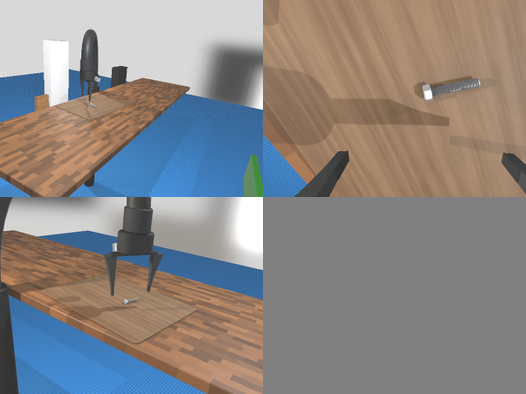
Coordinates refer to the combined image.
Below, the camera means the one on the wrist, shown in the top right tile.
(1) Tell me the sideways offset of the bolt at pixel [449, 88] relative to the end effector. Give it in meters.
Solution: 0.021m right.
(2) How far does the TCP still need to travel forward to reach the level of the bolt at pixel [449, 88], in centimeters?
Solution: Roughly 3.9cm.
